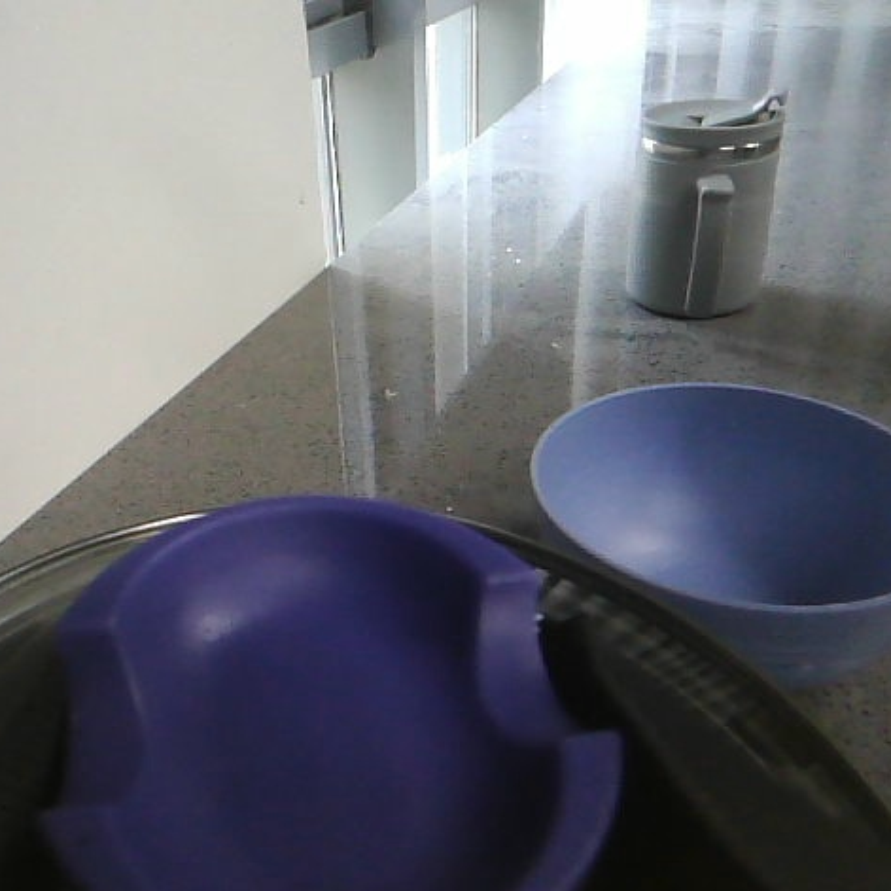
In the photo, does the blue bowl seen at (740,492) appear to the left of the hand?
No
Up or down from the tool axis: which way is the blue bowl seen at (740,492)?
Down
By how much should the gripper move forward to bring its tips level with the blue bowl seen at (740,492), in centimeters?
28.8 cm
